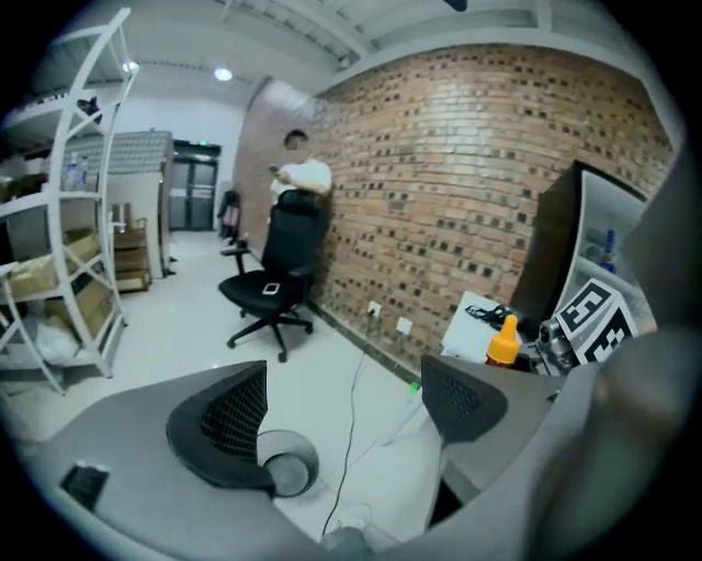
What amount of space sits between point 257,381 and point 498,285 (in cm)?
97.0

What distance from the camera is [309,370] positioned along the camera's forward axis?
98.8cm

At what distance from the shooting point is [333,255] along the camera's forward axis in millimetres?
1413

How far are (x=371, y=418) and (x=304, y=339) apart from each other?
0.77 m

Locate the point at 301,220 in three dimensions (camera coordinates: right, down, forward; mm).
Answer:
(-360, -433, 1200)

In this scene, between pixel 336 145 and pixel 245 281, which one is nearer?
pixel 245 281

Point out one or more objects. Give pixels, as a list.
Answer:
- bin (287,474)

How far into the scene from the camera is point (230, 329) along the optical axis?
3.731 feet

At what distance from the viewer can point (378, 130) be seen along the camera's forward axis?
0.97 metres

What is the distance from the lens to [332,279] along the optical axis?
1456 millimetres

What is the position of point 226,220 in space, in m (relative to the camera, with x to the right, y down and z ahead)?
(-3.123, -1.457, 3.574)

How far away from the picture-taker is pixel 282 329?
1328mm

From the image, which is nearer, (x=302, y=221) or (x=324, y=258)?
(x=302, y=221)

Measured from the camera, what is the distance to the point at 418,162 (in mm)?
840

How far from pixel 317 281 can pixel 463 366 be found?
1.59 meters

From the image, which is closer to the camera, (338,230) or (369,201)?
(369,201)

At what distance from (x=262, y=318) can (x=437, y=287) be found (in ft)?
3.97

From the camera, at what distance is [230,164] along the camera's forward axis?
165.14 inches
